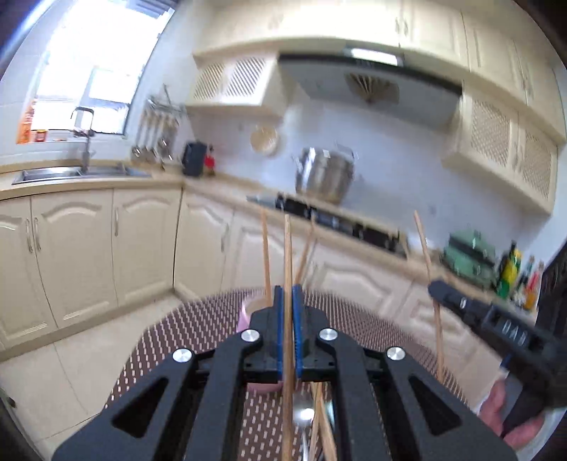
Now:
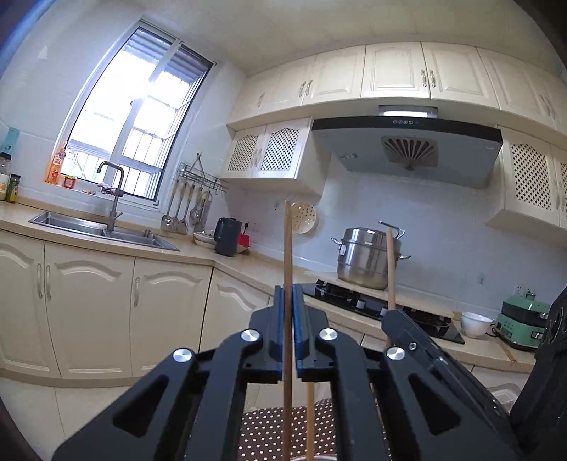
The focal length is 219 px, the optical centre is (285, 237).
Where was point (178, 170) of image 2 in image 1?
[145, 103]
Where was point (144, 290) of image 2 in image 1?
[122, 218]
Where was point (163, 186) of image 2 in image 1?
[131, 120]
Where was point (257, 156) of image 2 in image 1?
[222, 84]
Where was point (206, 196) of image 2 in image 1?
[172, 124]
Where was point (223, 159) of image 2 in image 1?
[189, 87]
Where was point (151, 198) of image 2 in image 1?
[120, 132]
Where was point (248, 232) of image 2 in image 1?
[213, 154]
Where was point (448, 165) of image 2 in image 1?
[408, 104]
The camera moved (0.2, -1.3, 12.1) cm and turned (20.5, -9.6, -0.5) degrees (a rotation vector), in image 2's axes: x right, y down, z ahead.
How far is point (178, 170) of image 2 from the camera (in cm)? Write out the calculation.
Same point in image 1: (145, 103)
Lens distortion: too large to triangulate
Depth by eye ≈ 136.5 cm
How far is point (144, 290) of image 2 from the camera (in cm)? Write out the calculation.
Same point in image 1: (122, 218)
Lens distortion: too large to triangulate
Depth by eye ≈ 80.0 cm
